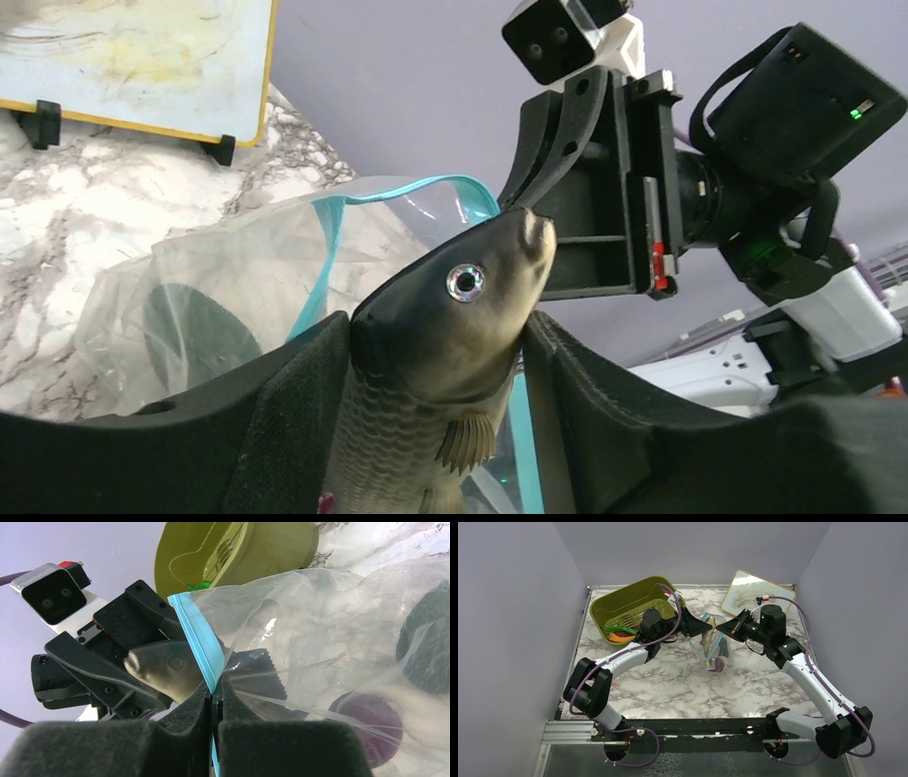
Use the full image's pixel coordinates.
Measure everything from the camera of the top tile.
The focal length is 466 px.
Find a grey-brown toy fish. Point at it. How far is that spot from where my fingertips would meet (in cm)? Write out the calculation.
Where the fingertips would meet: at (435, 320), depth ≈ 14.9 cm
Grey-brown toy fish: at (449, 353), depth ≈ 12.3 cm
Forward = object depth - fingertip depth = 12.3 - 14.9 = -2.6 cm
Right of the fingertips ≈ 0.5 cm
Down from the fingertips ≈ 0.6 cm
Straight-line distance = √(forward² + right² + down²) = √((-2.6)² + 0.5² + 0.6²) = 2.7 cm
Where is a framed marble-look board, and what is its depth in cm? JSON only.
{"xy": [128, 64], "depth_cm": 38.1}
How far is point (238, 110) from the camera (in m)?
0.47
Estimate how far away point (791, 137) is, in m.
0.22
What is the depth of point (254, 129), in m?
0.49
